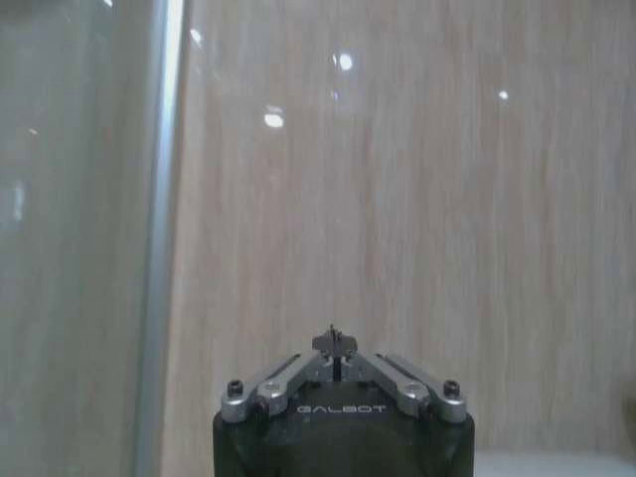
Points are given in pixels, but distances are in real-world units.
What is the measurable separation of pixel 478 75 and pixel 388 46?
0.613 ft

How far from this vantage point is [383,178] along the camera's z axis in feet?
1.94

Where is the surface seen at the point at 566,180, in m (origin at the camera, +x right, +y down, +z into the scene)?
(0.493, -0.097, 0.646)

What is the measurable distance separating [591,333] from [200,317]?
2.425 feet

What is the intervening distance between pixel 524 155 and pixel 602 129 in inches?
7.50

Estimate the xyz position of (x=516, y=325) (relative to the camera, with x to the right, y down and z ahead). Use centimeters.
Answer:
(36.7, 11.5, 60.7)

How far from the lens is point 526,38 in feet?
2.13

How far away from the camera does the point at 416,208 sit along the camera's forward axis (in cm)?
59.7

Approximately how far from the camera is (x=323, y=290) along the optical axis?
22.10 inches

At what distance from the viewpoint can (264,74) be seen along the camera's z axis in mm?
567

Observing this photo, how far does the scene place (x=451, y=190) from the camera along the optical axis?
0.61 meters

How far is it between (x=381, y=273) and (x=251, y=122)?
0.30 meters

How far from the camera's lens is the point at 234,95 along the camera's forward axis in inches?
21.97

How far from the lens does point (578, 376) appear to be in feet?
2.03

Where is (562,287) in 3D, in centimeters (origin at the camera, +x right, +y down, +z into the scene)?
(47.2, 6.4, 62.9)

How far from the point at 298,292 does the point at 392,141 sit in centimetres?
27.0

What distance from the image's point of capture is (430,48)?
0.61m

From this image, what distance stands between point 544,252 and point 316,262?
0.45 m
